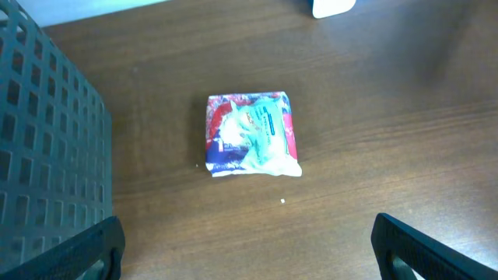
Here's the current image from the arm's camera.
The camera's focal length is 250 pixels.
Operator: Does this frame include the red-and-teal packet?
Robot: Yes.
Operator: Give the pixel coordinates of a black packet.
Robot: I can't tell, because I don't see any black packet.
